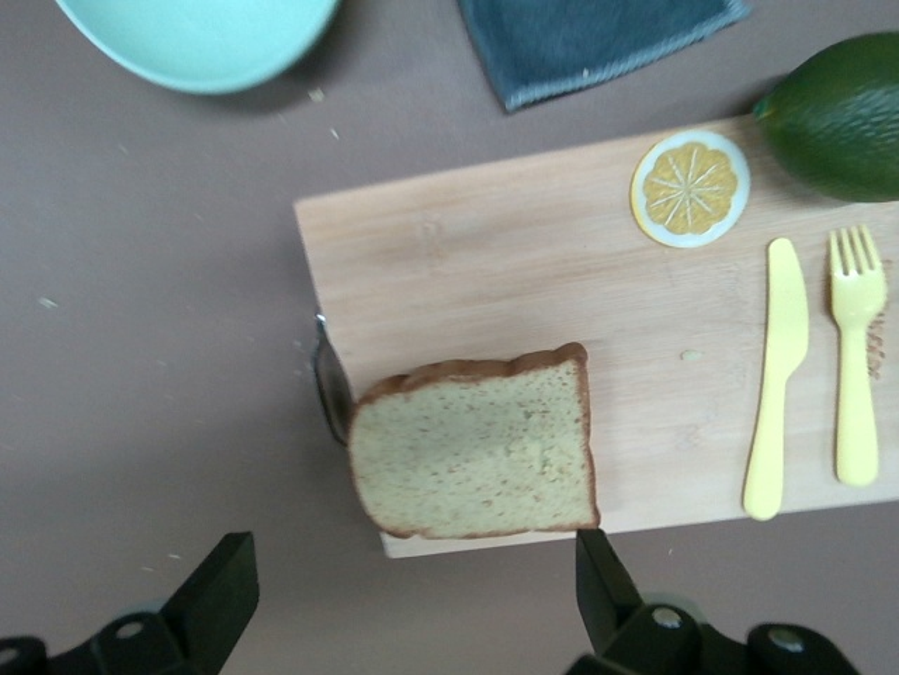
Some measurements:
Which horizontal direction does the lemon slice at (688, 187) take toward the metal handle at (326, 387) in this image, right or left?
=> left
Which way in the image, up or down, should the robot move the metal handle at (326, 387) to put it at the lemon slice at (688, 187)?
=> up
